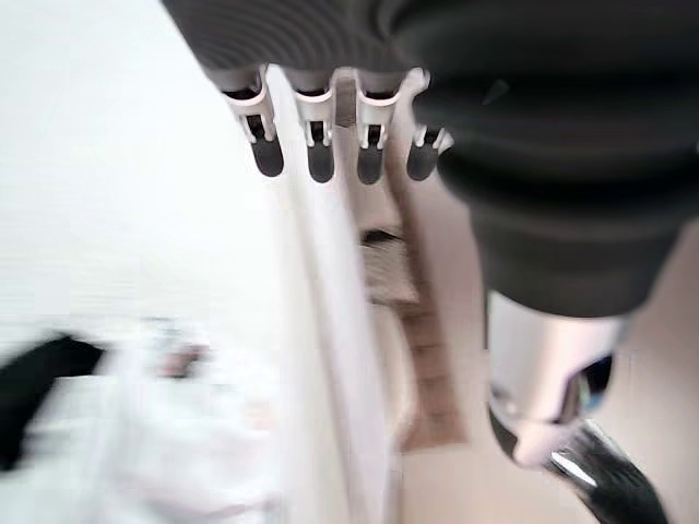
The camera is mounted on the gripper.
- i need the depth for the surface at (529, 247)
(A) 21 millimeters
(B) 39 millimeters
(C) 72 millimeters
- (C)
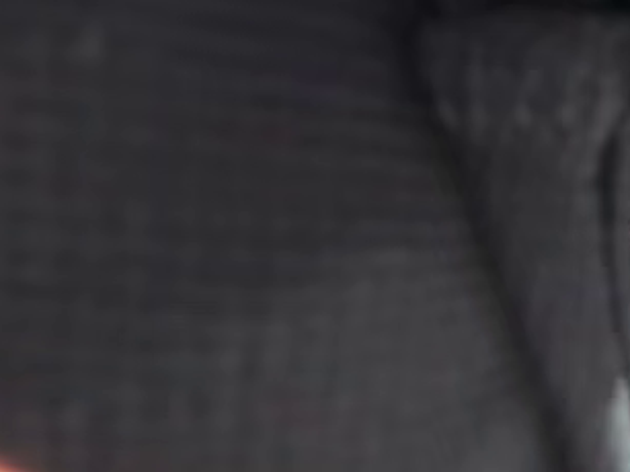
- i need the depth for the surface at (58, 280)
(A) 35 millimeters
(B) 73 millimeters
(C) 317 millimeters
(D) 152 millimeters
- (B)
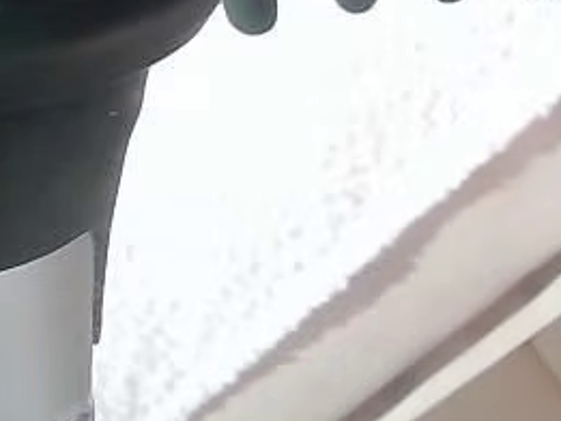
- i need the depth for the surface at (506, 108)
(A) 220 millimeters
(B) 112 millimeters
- (A)
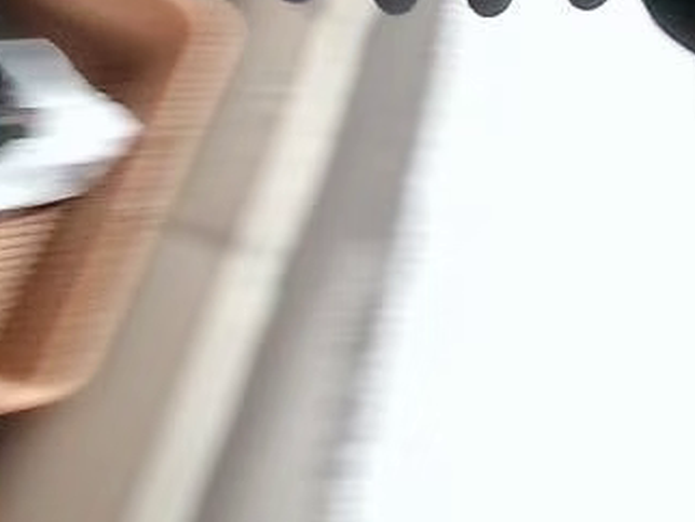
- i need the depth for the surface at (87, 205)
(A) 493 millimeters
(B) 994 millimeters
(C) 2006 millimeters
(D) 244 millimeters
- (A)
